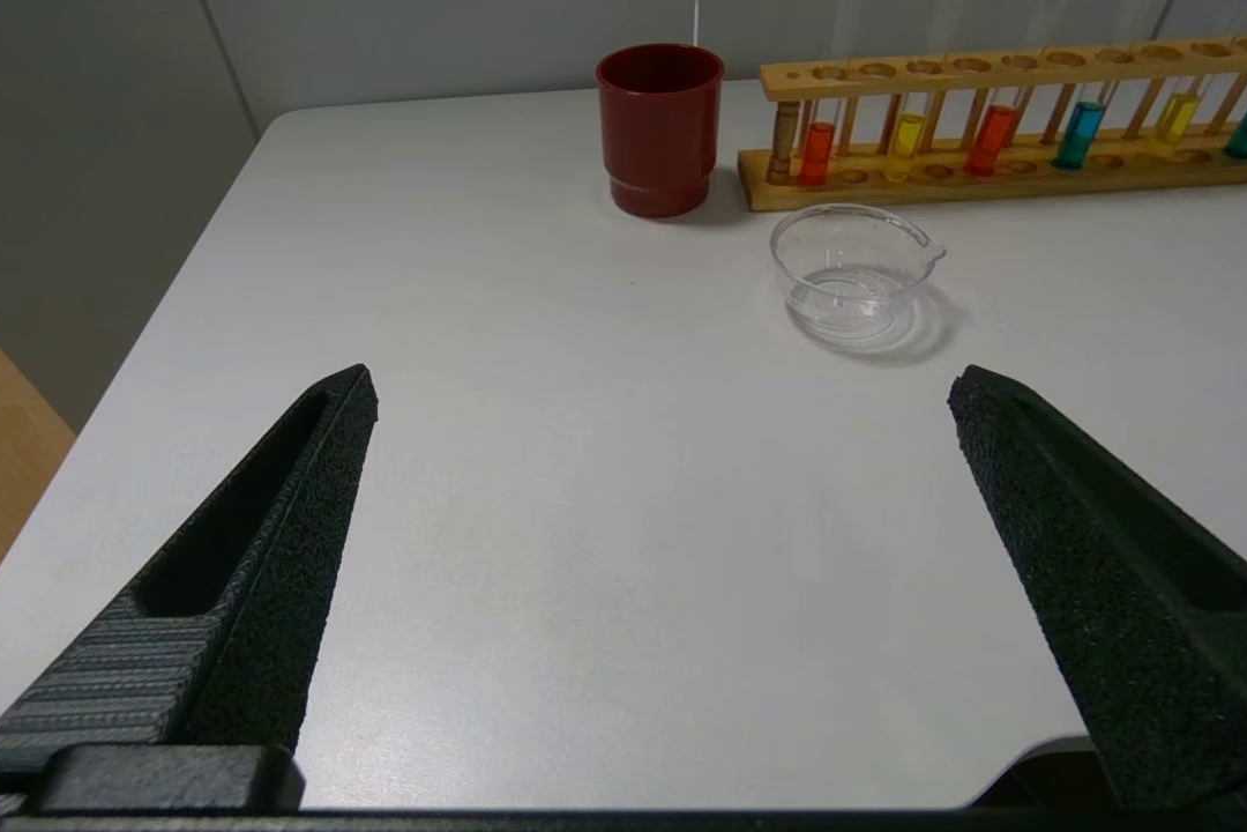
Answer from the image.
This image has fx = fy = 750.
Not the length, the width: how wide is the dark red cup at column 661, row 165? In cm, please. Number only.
7.4
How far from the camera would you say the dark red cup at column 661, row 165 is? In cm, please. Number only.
47.8
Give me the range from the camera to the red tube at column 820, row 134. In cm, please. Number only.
48.8
